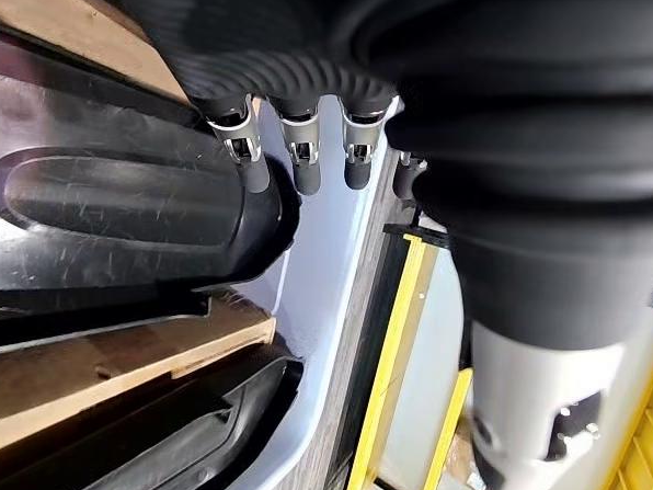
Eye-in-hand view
The point at x=569, y=402 from the point at x=362, y=154, distance (inches)? Format: JSON
Answer: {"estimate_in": 5.2}
What's the range from the camera to the point at x=556, y=351 (inches)? Format: JSON
Answer: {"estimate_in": 2.2}
What's the camera depth reading for the point at x=528, y=399 (inches)? Format: JSON
Answer: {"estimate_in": 2.4}
What is the Euclidean distance between the point at x=198, y=81 and the point at x=556, y=351 (inches)? Format: JSON
Answer: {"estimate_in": 3.9}
Which of the point at x=528, y=242 and the point at x=198, y=81 is the camera farther from? Format: JSON
Answer: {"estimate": "point at x=198, y=81"}
